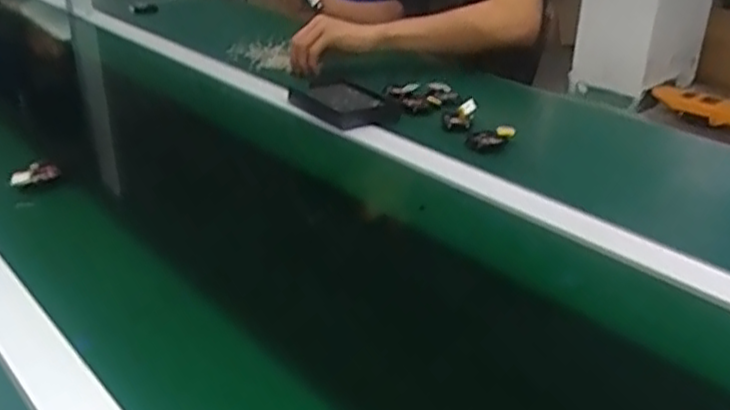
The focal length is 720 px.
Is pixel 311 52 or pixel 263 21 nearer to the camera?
pixel 311 52

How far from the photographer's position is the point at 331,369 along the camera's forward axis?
769mm

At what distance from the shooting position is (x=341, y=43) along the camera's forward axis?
1.03 metres

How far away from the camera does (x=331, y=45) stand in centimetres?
102.6

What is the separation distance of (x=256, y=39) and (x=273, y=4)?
0.21 meters

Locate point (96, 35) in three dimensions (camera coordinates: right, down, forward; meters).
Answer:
(-0.484, -0.305, 1.299)

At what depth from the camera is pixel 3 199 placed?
39.85 inches

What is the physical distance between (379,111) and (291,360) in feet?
1.04

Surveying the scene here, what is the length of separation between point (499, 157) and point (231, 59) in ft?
1.64

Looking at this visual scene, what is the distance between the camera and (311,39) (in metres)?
1.01

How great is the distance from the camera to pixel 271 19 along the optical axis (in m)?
1.21

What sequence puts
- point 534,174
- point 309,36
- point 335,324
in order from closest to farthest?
point 335,324
point 534,174
point 309,36

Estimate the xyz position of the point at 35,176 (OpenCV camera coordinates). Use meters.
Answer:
(-0.324, -0.028, 0.709)

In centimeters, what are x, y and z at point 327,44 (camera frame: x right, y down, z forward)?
(-5.3, -22.8, 102.4)

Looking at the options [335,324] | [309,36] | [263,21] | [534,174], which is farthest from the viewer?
[263,21]

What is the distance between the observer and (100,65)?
1290 millimetres

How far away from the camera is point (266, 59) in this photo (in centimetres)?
109.4

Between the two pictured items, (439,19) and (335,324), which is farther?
(439,19)

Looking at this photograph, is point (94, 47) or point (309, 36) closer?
point (309, 36)

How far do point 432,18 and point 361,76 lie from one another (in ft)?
0.45

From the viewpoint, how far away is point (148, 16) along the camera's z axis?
1.40 metres

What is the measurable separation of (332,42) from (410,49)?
133mm

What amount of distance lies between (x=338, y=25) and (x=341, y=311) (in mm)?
462
